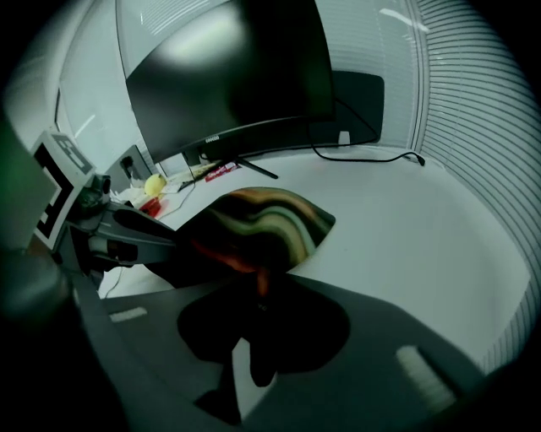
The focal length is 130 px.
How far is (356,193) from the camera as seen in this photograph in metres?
0.19

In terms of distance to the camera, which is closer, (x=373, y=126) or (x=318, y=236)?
(x=318, y=236)

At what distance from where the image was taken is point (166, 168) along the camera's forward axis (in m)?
0.56

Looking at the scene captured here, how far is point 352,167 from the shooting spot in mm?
254

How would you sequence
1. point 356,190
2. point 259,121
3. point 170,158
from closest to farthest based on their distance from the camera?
point 356,190, point 259,121, point 170,158

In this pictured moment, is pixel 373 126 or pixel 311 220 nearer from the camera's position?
pixel 311 220

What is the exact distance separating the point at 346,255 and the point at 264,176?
24.2 centimetres

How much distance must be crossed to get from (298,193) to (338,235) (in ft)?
0.35

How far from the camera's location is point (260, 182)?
0.28 m

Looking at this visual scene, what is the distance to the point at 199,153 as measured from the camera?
1.456 ft

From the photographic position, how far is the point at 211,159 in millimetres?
457

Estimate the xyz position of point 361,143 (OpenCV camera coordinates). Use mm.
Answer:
(269, -207, 302)

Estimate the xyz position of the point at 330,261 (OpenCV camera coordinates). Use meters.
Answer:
(0.063, 0.050, 0.122)

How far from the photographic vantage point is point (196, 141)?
0.30m

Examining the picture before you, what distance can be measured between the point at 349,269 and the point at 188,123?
0.45 metres

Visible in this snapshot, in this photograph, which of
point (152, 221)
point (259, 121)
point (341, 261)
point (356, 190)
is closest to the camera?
point (341, 261)

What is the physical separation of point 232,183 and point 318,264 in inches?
10.66

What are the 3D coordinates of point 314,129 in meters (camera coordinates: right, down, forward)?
(0.136, -0.261, 0.342)

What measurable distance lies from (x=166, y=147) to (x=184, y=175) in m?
0.11

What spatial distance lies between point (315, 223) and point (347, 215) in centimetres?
5.0

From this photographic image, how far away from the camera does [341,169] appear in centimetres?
25.7

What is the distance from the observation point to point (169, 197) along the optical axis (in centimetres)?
34.7

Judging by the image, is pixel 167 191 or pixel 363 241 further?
pixel 167 191
